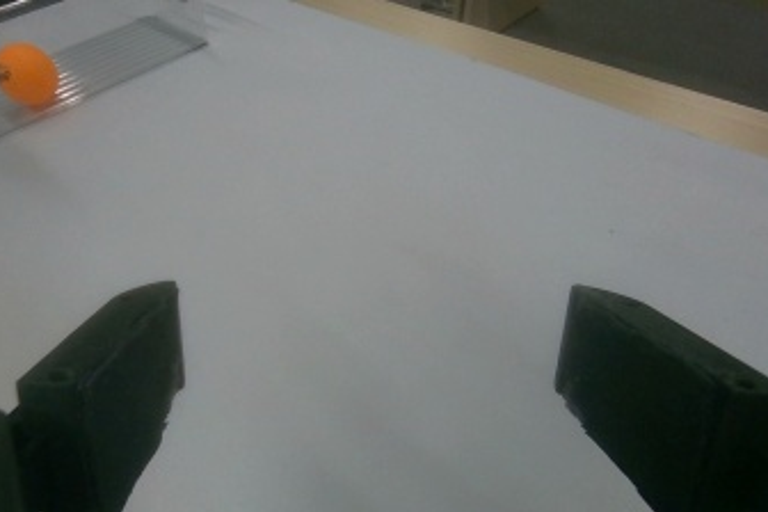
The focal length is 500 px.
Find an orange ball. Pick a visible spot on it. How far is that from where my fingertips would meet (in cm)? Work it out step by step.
Where the fingertips would meet: pixel (363, 303), depth ≈ 11.2 cm
Orange ball: pixel (24, 65), depth ≈ 33.5 cm
Forward = object depth - fingertip depth = 33.5 - 11.2 = 22.3 cm
Right of the fingertips ≈ -21.3 cm
Down from the fingertips ≈ -14.9 cm
Straight-line distance = √(forward² + right² + down²) = √(22.3² + (-21.3)² + (-14.9)²) = 34.2 cm
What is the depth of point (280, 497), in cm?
17.7
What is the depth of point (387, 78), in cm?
36.8
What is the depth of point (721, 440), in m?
0.063
